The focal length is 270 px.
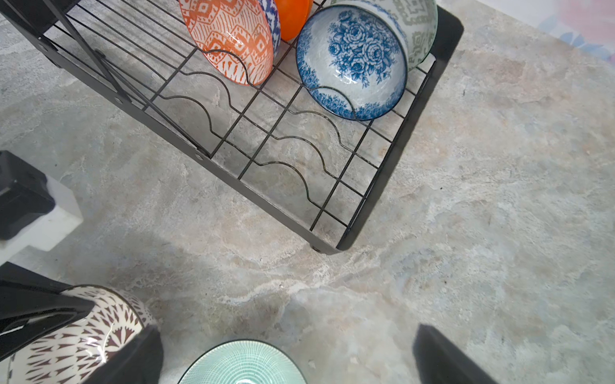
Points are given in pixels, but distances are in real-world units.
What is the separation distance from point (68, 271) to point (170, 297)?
10.4cm

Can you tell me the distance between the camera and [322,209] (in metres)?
0.281

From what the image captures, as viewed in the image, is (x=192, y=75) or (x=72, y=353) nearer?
(x=72, y=353)

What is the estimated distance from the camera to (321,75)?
1.032 feet

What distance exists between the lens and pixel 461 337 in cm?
29.7

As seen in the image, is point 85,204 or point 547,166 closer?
point 85,204

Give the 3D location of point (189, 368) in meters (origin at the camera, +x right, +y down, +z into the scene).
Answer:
(-0.090, 0.126, 0.200)

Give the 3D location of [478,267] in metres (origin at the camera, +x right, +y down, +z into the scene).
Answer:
(0.192, 0.080, 0.318)

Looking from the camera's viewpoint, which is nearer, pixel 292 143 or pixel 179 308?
pixel 179 308

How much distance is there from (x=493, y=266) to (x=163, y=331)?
0.361 metres

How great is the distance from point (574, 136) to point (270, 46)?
417 millimetres

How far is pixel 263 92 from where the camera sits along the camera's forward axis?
1.008 ft

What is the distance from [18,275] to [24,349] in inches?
2.65

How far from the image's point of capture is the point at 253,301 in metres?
0.273

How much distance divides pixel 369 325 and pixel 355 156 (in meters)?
0.175

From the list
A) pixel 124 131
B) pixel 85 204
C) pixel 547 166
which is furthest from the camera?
pixel 547 166

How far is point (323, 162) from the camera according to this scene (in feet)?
0.958

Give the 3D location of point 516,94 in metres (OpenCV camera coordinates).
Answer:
(0.284, -0.126, 0.385)

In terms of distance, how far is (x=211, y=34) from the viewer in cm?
30.3

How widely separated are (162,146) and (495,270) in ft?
1.319

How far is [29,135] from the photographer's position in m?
0.275

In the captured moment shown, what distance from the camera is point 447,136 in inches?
13.91

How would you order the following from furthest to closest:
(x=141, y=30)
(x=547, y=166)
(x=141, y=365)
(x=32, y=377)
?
(x=547, y=166) → (x=141, y=30) → (x=32, y=377) → (x=141, y=365)
